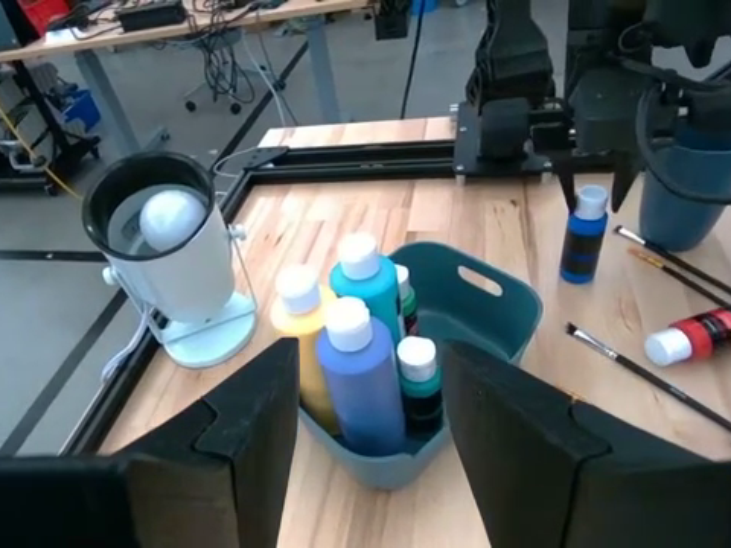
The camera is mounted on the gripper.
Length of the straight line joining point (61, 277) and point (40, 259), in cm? ~24.3 centimeters.
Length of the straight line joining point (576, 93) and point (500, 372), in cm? ~35.7 centimeters.
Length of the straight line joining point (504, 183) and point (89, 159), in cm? ~296.6 centimeters.
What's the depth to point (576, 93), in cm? ~38.0 centimeters.
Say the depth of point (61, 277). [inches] ~82.7 inches.
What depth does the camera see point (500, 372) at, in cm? ~8.6 centimeters.
